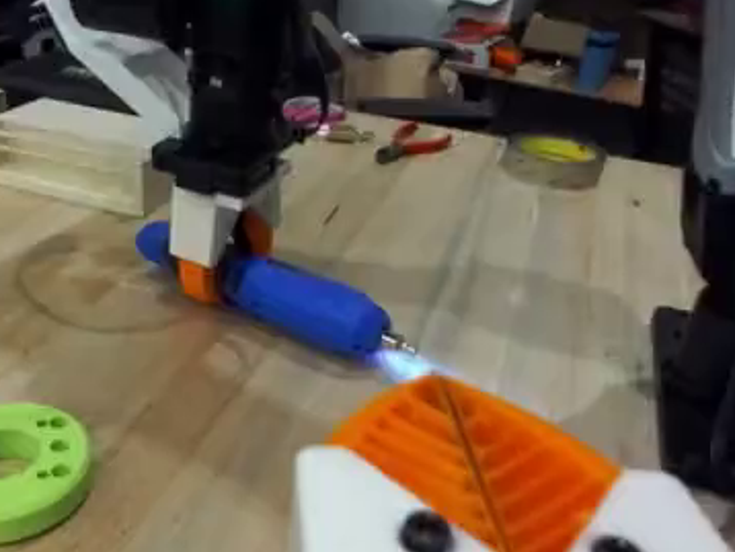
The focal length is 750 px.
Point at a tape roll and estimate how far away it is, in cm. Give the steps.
Location: (551, 161)
Endpoints: (505, 151), (600, 171)
Span in the image = sqrt((600 - 505)^2 + (171 - 151)^2) = 97 px
True span: about 10.0 cm
Distance from the camera = focal length * true span / span in the image = 750 * 10.0 / 97 = 77.3 cm
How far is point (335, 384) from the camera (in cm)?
47.6
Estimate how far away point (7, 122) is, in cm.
71.6
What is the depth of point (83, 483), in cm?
37.2
